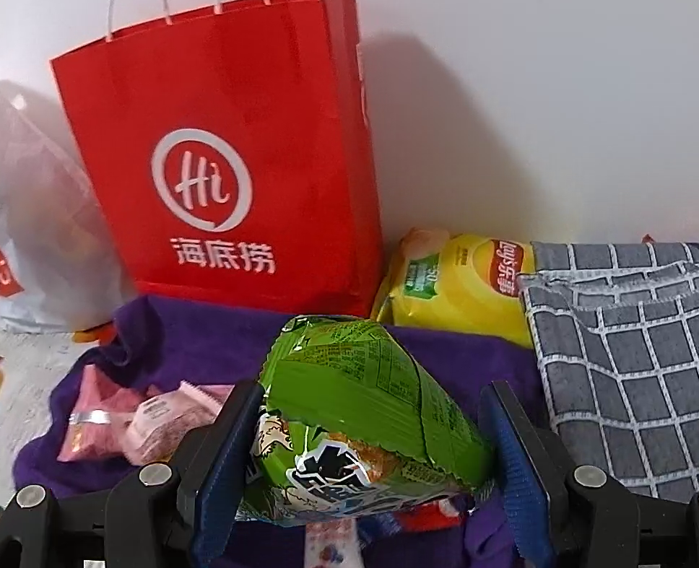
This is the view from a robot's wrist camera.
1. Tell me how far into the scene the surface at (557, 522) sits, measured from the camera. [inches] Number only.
2.5
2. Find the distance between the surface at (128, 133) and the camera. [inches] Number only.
11.3
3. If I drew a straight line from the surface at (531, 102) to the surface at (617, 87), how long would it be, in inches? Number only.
3.2
